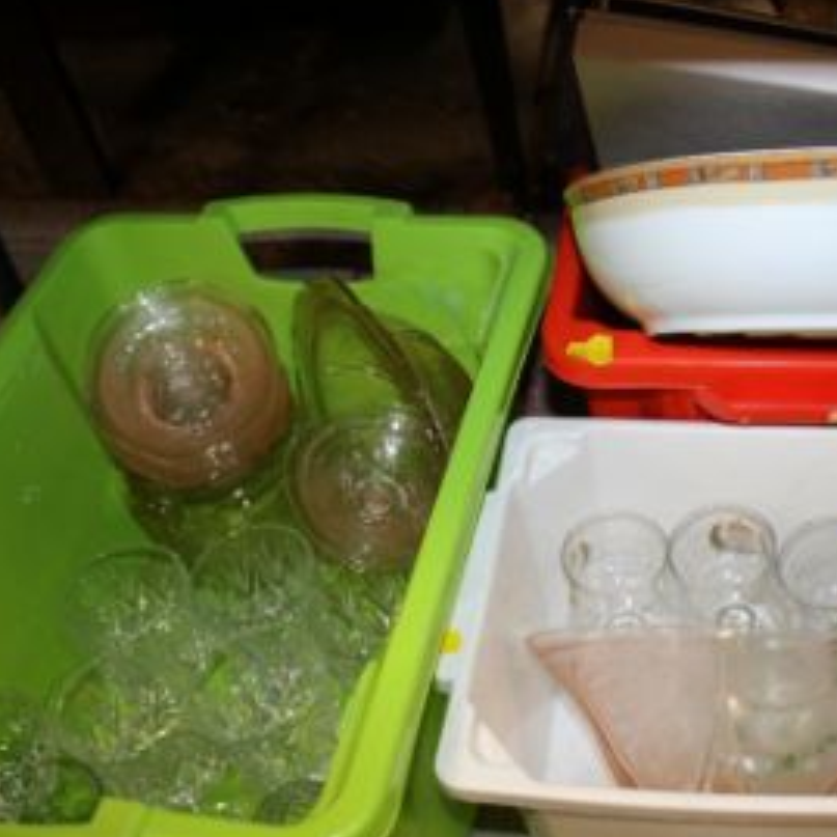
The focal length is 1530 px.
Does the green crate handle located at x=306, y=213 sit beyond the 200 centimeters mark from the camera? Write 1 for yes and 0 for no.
0
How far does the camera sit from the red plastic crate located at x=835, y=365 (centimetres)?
93.1 centimeters
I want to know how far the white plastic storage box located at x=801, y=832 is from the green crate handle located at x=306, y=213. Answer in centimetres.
55.5 centimeters
